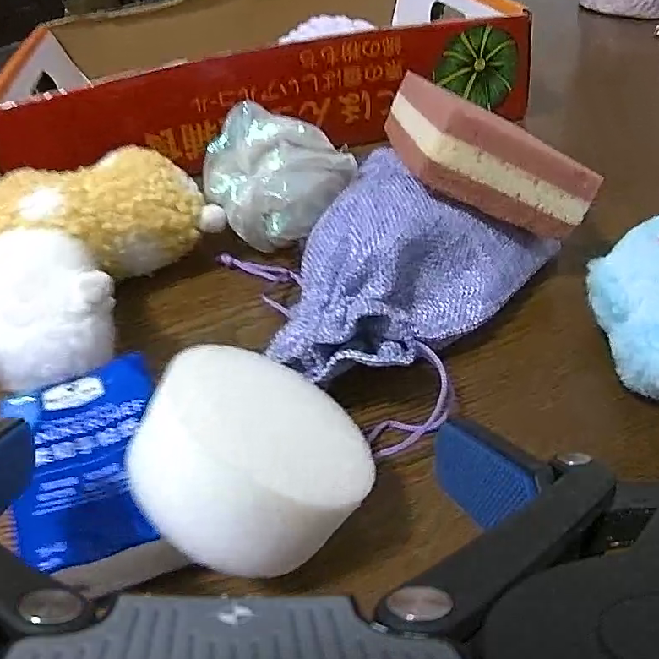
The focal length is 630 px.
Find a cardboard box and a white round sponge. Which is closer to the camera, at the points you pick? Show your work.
Cardboard box: pixel (158, 73), depth: about 32.4 cm
White round sponge: pixel (247, 466), depth: about 13.5 cm
Compare the depths: 13.5 < 32.4
Closer: white round sponge
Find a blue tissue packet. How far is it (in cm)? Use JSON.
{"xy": [83, 531], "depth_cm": 15.4}
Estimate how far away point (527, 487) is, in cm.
9.7
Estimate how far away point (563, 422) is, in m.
0.18
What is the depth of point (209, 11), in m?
0.52
